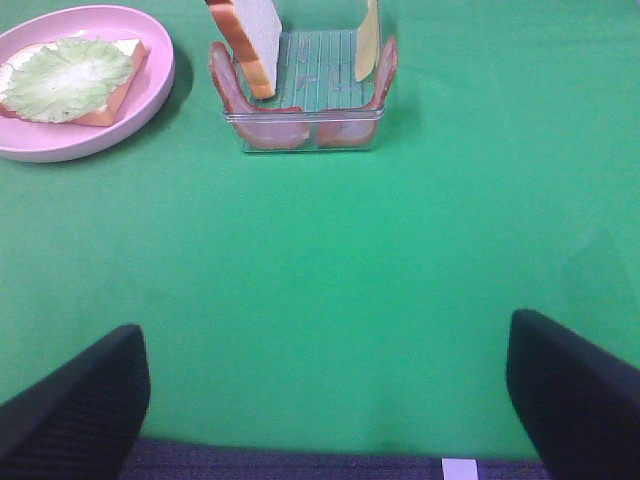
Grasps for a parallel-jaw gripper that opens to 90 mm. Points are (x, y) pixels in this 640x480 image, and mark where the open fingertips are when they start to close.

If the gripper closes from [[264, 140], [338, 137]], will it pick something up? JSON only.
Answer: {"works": false, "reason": "too_narrow"}

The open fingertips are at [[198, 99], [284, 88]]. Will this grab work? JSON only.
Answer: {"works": true}

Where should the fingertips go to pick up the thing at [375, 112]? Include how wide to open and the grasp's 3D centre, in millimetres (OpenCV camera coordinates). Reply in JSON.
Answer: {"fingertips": [[205, 104], [301, 94]], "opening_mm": 78, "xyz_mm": [-54, -98, 404]}

